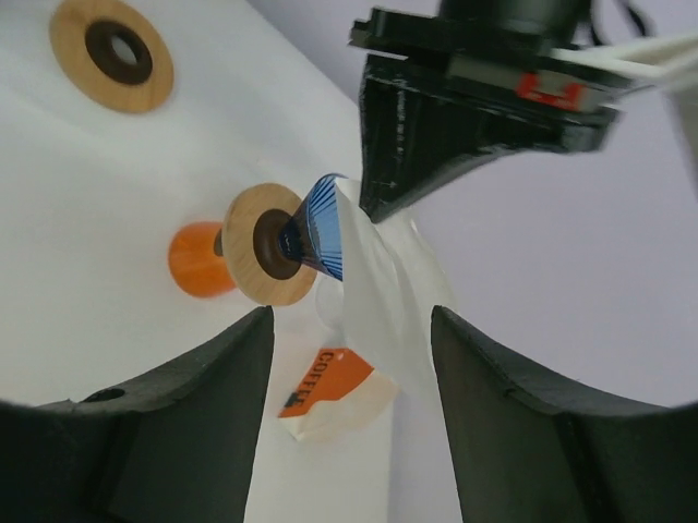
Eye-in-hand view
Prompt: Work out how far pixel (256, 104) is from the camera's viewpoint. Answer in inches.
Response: 23.5 inches

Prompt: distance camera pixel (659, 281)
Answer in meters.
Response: 0.620 meters

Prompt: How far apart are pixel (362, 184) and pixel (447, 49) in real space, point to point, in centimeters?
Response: 9.1 centimeters

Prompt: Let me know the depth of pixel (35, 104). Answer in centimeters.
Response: 37.8 centimeters

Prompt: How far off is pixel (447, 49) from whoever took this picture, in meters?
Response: 0.152 meters

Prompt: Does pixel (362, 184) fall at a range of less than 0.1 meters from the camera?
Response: no

